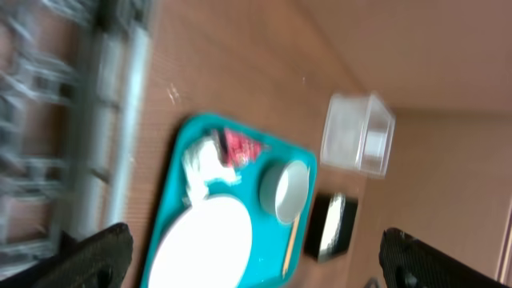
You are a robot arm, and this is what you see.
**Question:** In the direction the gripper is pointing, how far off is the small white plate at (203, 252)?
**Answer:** 205 mm

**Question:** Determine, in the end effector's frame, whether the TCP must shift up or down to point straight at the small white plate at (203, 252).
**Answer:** down

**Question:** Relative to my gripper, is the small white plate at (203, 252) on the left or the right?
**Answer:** left

